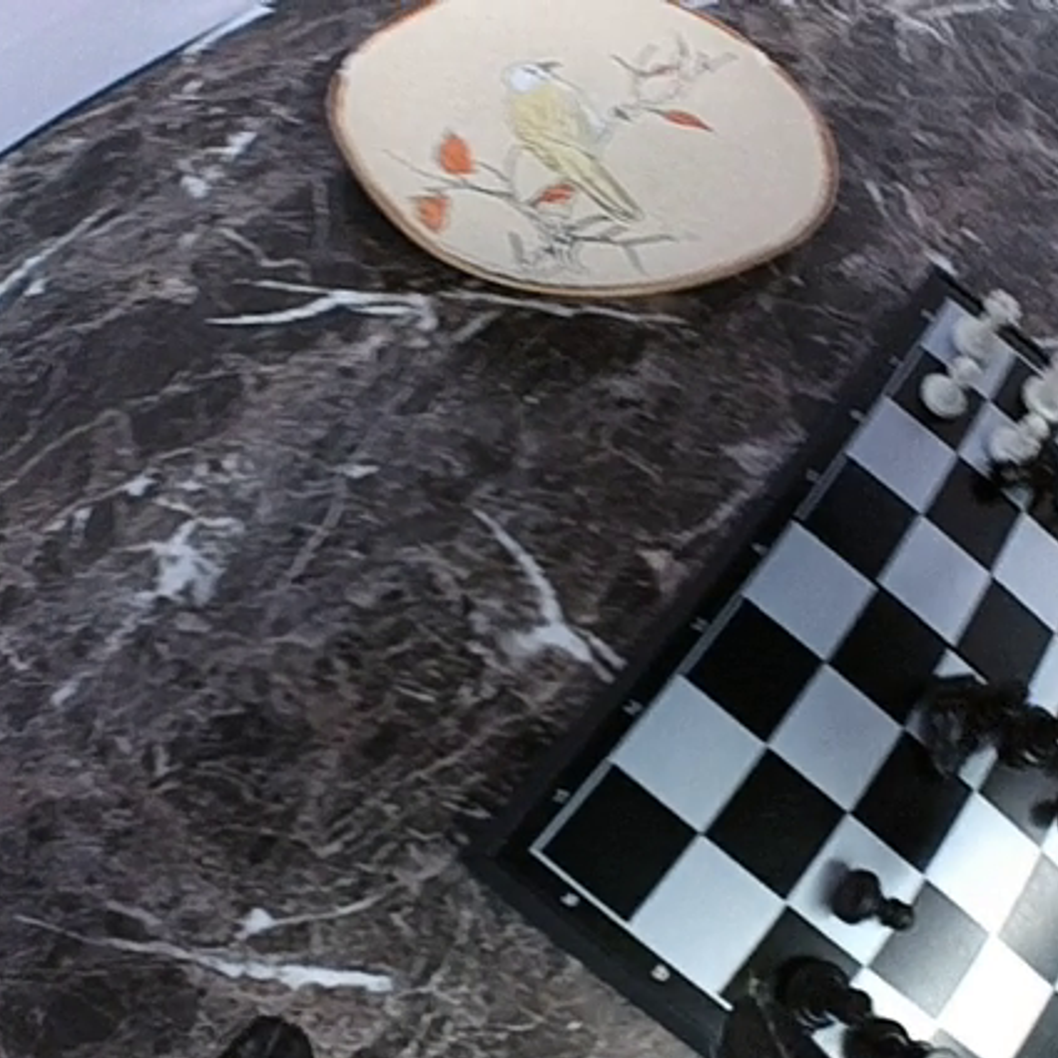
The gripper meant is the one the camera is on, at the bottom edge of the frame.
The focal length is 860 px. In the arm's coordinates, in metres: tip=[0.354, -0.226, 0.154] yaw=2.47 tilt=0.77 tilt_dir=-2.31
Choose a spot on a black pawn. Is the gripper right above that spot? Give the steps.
Black pawn: at (860, 902)
Going straight down, the gripper lands at: (485, 968)
Error right in the picture ≈ 0.100 m
Error up in the picture ≈ 0.013 m
Picture right, in the arm's axes = (cos(yaw), sin(yaw)) = (cos(2.47), sin(2.47)) = (-0.783, 0.622)
Picture up, in the arm's axes = (-sin(yaw), cos(yaw)) = (-0.622, -0.783)
Move = error right · picture right + error up · picture up = 0.100 · (-0.783, 0.622) + 0.013 · (-0.622, -0.783) = (-0.086, 0.052) m
Target = tip + move = (0.354, -0.226) + (-0.086, 0.052) = (0.268, -0.174) m
Distance to move = √((-0.086)² + 0.052²) = 0.100 m
Lined up (within 0.02 m)? 0.100 ≥ 0.02, so no
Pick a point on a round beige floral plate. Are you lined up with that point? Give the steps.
Round beige floral plate: at (566, 148)
Going straight down, the gripper lands at: (485, 968)
Error right in the picture ≈ 0.032 m
Error up in the picture ≈ 0.295 m
Picture right, in the arm's axes = (cos(yaw), sin(yaw)) = (cos(2.47), sin(2.47)) = (-0.783, 0.622)
Picture up, in the arm's axes = (-sin(yaw), cos(yaw)) = (-0.622, -0.783)
Move = error right · picture right + error up · picture up = 0.032 · (-0.783, 0.622) + 0.295 · (-0.622, -0.783) = (-0.209, -0.211) m
Target = tip + move = (0.354, -0.226) + (-0.209, -0.211) = (0.145, -0.437) m
Distance to move = √((-0.209)² + (-0.211)²) = 0.297 m
Lined up (within 0.02 m)? 0.297 ≥ 0.02, so no
